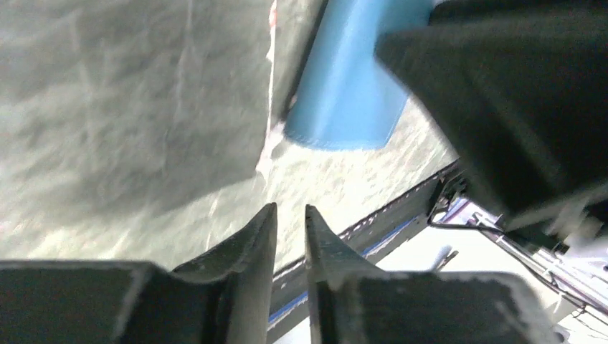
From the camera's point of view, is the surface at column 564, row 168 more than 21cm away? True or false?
false
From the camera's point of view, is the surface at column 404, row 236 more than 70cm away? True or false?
false
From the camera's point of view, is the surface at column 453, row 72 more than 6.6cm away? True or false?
true
